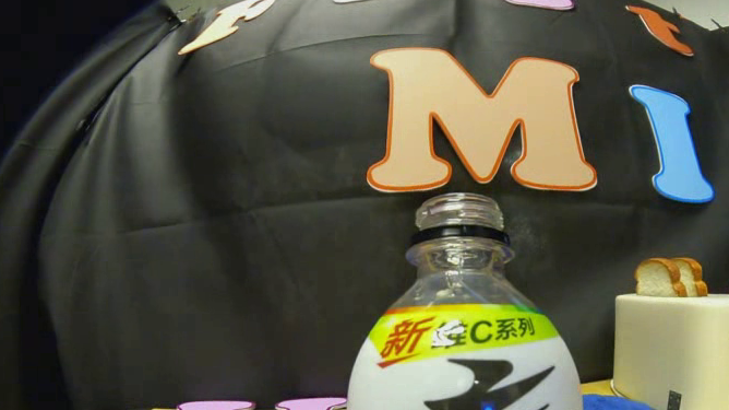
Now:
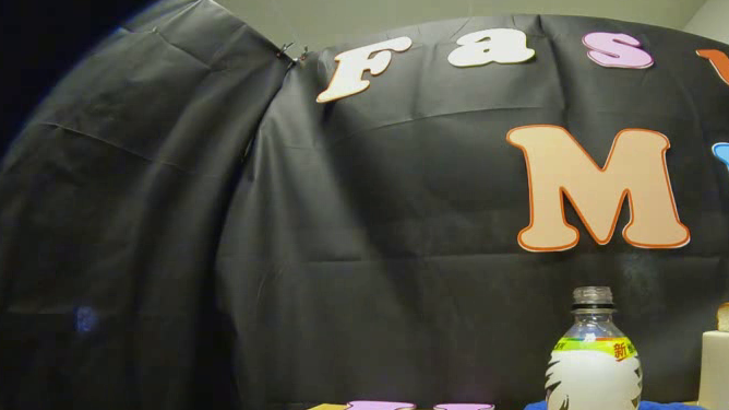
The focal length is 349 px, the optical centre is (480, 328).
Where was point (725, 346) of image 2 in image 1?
[654, 315]
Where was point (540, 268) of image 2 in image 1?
[399, 215]
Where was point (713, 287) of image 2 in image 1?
[624, 241]
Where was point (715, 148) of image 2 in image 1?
[633, 89]
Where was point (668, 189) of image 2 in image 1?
[573, 123]
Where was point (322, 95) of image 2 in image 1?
[186, 47]
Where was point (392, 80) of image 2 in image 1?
[262, 22]
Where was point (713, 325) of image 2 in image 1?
[629, 287]
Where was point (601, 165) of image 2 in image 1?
[489, 91]
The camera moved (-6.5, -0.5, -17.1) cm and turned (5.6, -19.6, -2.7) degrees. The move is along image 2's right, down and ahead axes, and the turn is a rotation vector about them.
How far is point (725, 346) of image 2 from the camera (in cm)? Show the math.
In image 1: (654, 315)
Lens distortion: too large to triangulate
Depth: about 50.0 cm
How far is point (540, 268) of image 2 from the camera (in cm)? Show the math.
In image 1: (399, 215)
Lens distortion: too large to triangulate
Depth: about 70.1 cm
